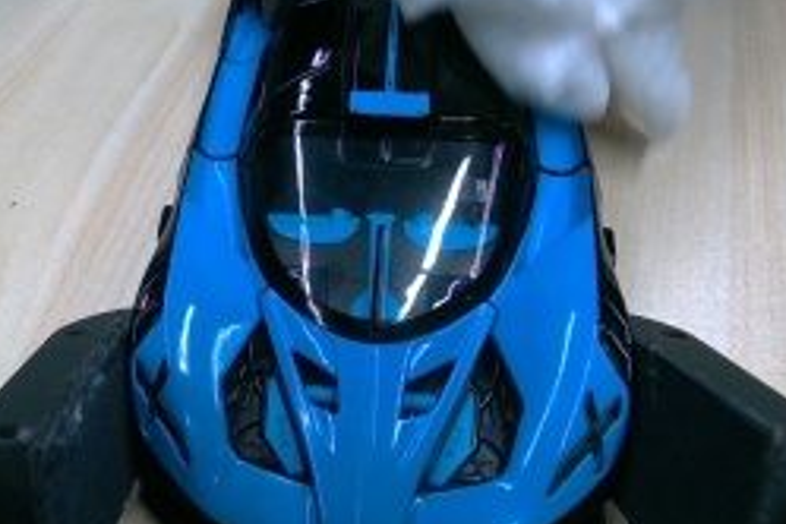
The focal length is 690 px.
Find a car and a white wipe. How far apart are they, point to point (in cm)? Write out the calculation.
Car: pixel (383, 367), depth ≈ 7.9 cm
White wipe: pixel (566, 1), depth ≈ 9.7 cm
Offset across the image ≈ 5.8 cm
Depth offset = 9.7 - 7.9 = 1.8 cm
Straight-line distance = √(offset across the image² + depth offset²) = √(5.8² + 1.8²) = 6.1 cm
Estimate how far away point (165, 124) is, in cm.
14.7
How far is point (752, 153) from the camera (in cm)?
13.3
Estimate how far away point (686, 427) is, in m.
0.073
